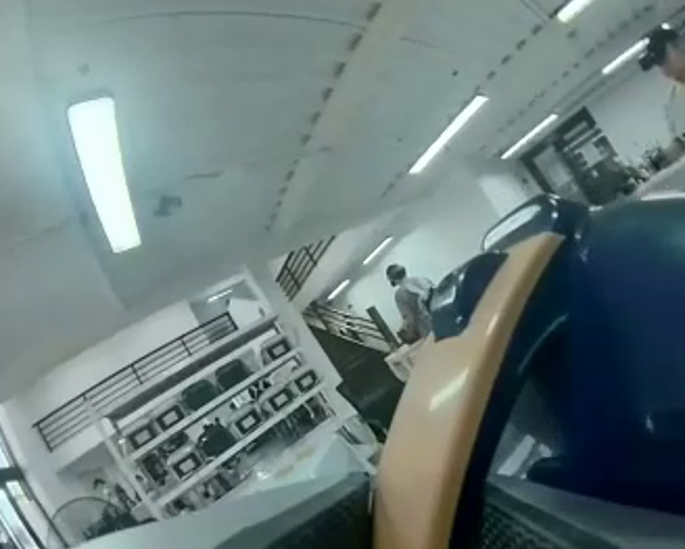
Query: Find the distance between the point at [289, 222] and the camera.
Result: 3.701 meters, roughly.
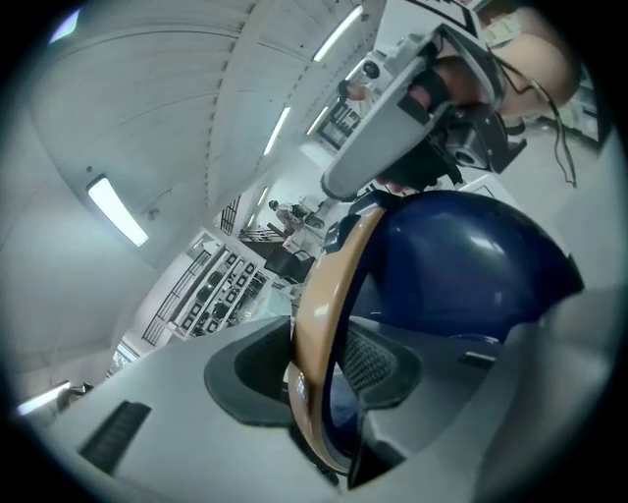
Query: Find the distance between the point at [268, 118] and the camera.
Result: 2.543 meters, roughly.
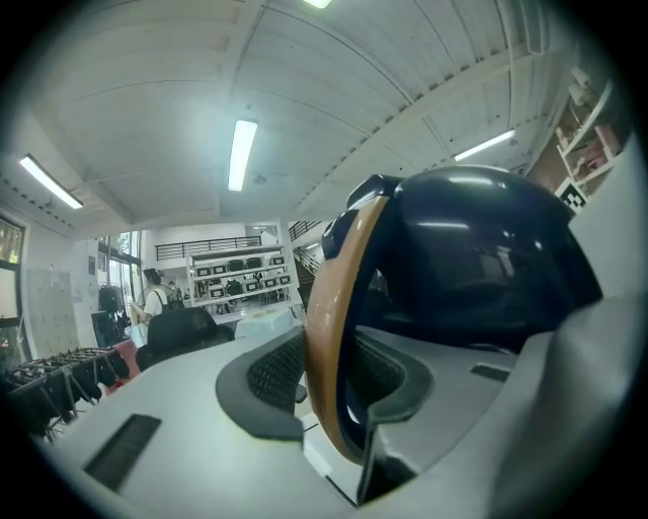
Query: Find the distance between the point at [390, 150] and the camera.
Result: 2.178 meters, roughly.
